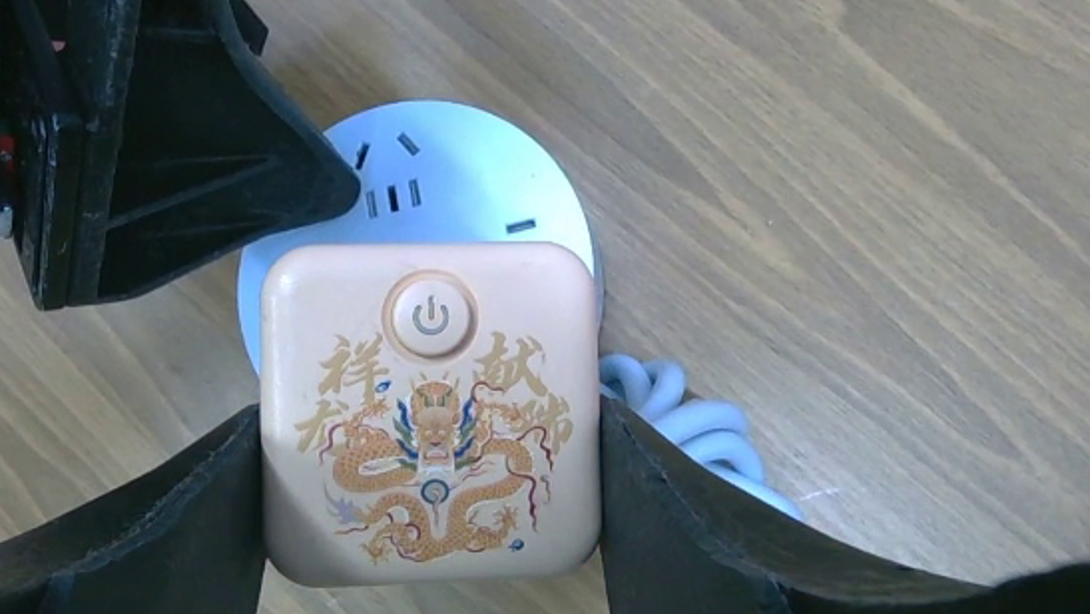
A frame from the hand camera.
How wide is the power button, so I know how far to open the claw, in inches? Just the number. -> 0.5
